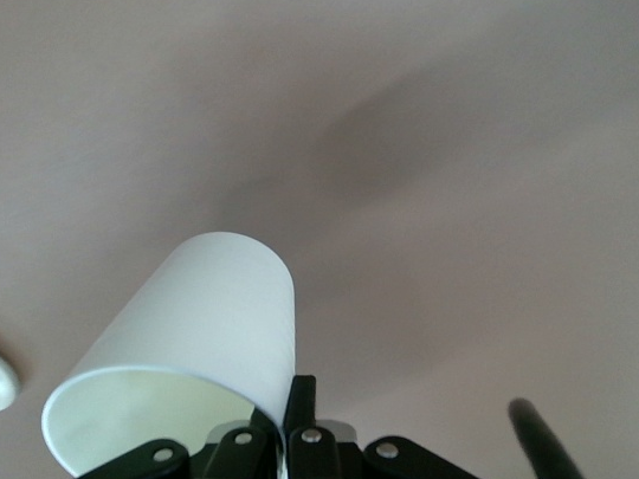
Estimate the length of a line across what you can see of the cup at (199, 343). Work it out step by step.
Real size ≈ 7.0 cm
Endpoints: (74, 368), (295, 325)
Size in the image = √((295 - 74)² + (368 - 325)²) = 225 px
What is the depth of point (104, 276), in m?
0.316
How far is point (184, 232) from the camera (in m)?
0.295
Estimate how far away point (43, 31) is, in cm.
24.3
